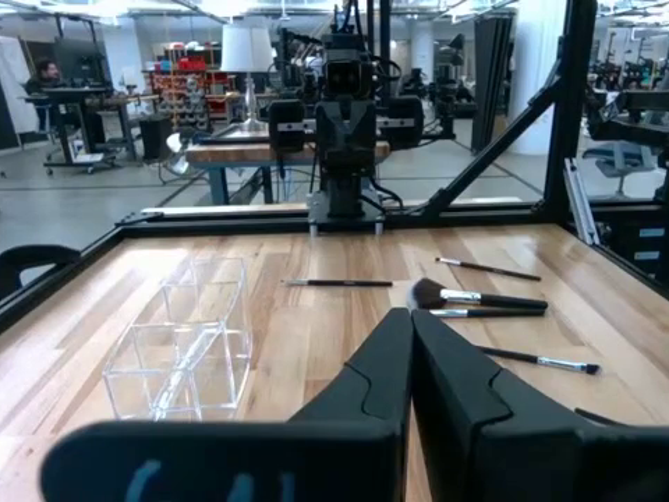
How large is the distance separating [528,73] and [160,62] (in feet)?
11.72

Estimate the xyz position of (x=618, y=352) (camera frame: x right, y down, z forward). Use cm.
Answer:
(26.2, 9.3, 39.1)

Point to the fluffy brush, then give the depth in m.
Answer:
[449, 294], 0.498 m

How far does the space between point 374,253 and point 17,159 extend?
554.4 cm

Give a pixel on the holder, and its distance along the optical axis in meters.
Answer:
[187, 350], 0.442 meters

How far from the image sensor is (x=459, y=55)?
3.75 m

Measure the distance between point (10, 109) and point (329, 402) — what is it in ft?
19.05

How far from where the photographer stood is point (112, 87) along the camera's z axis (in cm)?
478.3

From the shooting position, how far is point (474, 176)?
0.72m

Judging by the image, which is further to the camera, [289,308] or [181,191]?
[181,191]

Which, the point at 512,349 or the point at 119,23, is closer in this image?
the point at 512,349

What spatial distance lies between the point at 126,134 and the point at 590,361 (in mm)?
5273

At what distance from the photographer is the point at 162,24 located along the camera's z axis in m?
4.56

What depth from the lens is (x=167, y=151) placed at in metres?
4.99

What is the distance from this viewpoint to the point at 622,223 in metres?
0.73

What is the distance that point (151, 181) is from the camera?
187.52 inches

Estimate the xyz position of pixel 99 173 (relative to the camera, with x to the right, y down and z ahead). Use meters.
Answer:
(-2.541, -0.842, 5.152)

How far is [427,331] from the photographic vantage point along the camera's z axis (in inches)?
3.57

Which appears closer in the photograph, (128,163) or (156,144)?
(156,144)
